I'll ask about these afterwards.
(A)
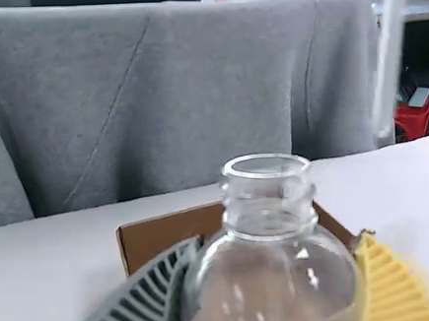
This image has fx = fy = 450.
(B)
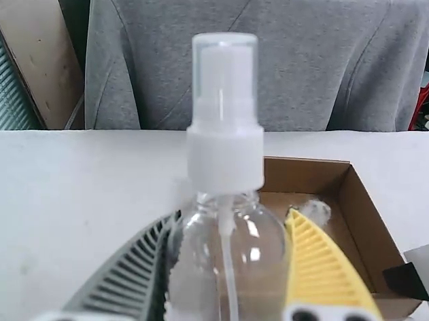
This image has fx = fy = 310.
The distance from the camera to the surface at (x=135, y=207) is 31.6 cm.
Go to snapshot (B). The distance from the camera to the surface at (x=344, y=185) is 35.3 cm.
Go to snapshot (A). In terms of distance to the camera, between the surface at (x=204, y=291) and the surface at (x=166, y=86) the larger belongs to the surface at (x=166, y=86).
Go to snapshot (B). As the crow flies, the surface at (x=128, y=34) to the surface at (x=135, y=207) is 20.4 cm.
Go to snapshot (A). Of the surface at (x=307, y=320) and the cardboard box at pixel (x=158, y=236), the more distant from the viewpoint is the cardboard box at pixel (x=158, y=236).
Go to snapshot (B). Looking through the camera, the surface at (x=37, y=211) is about 29.7 cm away.
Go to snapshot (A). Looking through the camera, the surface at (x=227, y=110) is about 49.2 cm away.
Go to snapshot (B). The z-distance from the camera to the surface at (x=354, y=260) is 30.3 cm.
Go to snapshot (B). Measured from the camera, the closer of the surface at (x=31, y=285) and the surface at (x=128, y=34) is the surface at (x=31, y=285).
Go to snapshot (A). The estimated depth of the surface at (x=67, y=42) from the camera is 39.9 cm.
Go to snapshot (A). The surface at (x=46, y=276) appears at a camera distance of 36.6 cm.
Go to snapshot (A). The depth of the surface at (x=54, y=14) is 38.7 cm.
